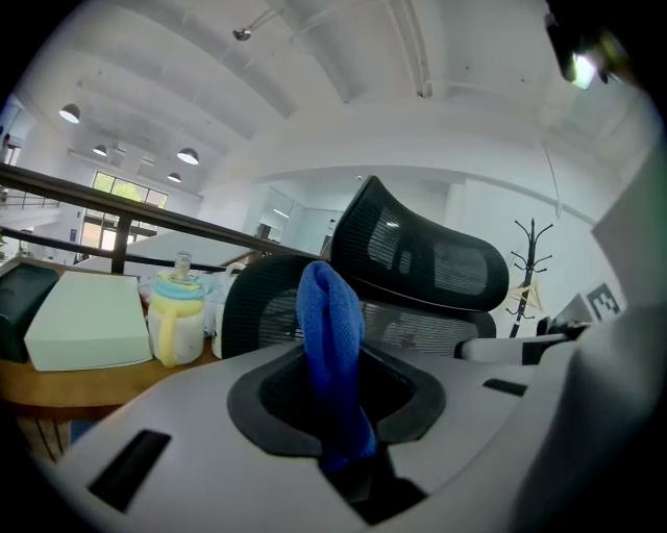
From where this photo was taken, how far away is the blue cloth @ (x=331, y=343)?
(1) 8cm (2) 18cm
1
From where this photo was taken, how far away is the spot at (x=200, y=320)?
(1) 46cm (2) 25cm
2
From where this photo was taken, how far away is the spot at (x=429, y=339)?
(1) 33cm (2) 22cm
2
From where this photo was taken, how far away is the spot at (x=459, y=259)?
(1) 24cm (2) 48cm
1
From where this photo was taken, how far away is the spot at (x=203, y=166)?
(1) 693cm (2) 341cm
2
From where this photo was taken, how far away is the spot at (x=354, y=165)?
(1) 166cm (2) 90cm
1
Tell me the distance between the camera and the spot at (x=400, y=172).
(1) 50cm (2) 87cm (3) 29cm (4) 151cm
4
